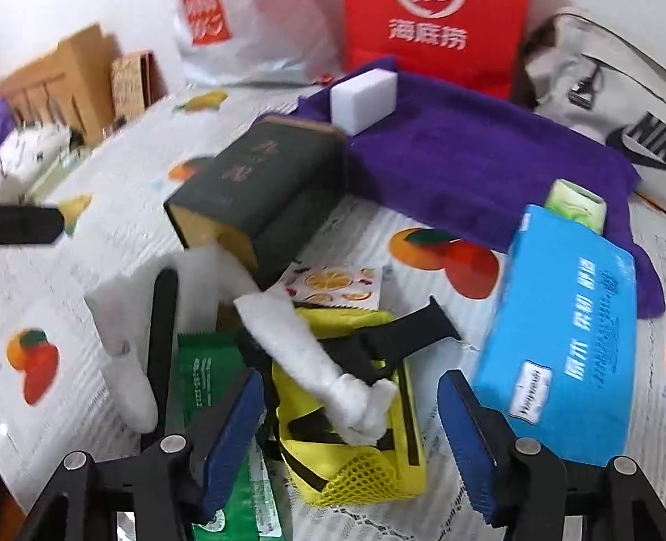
**Question:** What distance is the dark green tin seen at column 258, row 193 from the camera at?
**Answer:** 8.0 inches

**Question:** When you look at this picture and think about how far things are from the camera, which would you say is nearer, the white foam block seen at column 364, row 99 or the green foil packet seen at column 244, row 511?
**Answer:** The green foil packet

**Question:** how far away is the glossy blue tissue pack seen at column 567, row 331 from the camera in this shot
**Answer:** 5.6 inches

**Question:** Compute the norm of the vector from the white foam block seen at column 364, row 99 to the black strap seen at column 164, row 342.
**Answer:** 11.2 inches

**Question:** farther from camera: the white sock seen at column 321, row 371 than the purple towel seen at column 464, row 165? Yes or no?
**Answer:** No

**Question:** Looking at this photo, would you say pixel column 498, row 273 is nearer to the camera than pixel column 582, row 235? Yes or no?
**Answer:** No

**Question:** I want to know how far the black strap seen at column 164, row 342 is from the camera.
**Answer:** 7.1 inches

